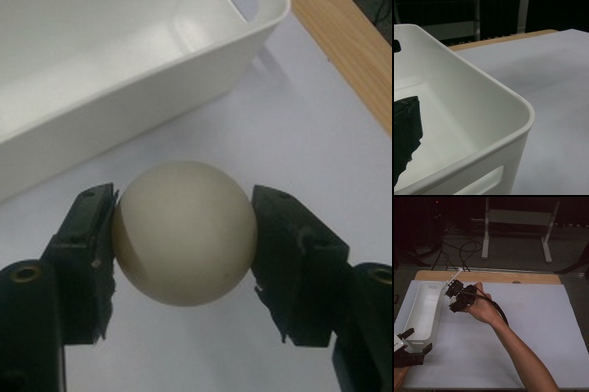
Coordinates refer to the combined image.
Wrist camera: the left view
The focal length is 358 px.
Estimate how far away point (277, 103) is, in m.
0.322
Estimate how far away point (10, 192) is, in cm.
25.4
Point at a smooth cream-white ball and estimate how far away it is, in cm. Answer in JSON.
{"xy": [184, 242], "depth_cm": 8.6}
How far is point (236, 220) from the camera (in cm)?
9.1
